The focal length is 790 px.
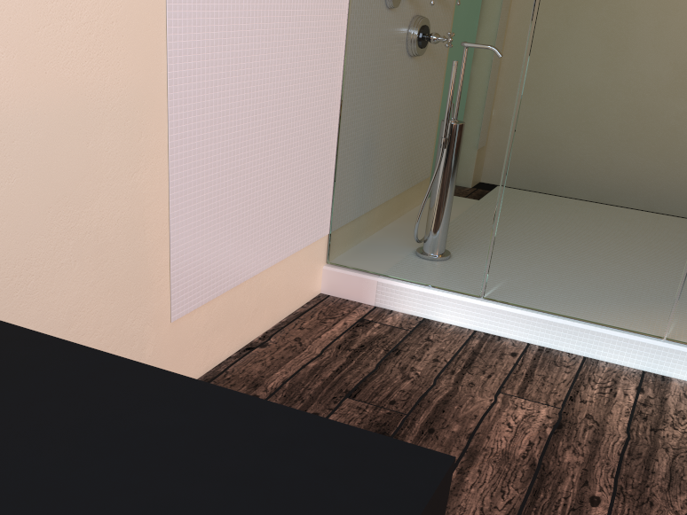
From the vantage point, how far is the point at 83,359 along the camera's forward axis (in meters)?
1.00

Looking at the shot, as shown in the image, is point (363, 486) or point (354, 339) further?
point (354, 339)

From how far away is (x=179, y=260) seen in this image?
228 centimetres

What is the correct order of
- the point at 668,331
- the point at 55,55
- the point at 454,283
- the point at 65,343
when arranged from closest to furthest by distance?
the point at 65,343, the point at 55,55, the point at 668,331, the point at 454,283

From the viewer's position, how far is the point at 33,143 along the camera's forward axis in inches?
66.2

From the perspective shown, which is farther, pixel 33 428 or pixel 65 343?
pixel 65 343

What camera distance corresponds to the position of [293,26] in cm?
257

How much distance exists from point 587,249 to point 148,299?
60.9 inches

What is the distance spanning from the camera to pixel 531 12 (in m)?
2.65

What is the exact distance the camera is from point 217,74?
2.24m

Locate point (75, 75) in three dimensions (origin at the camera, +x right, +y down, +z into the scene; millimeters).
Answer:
(-586, -396, 1752)

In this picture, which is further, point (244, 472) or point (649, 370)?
point (649, 370)

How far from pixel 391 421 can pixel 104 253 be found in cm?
100

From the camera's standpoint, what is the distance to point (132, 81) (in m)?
1.93

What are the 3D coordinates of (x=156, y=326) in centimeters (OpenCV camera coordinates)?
(-54, 20, 226)

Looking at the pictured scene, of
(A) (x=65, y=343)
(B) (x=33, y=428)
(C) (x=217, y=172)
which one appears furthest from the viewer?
(C) (x=217, y=172)

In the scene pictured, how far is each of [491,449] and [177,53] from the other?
1.41 metres

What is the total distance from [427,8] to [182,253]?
1253mm

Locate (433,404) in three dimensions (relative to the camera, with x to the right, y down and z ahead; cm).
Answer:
(29, 47, 250)

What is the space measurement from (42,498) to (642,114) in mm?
2345

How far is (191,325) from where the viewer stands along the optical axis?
2.43 m

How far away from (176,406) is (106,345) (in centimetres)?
123

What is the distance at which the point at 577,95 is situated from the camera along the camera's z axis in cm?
266
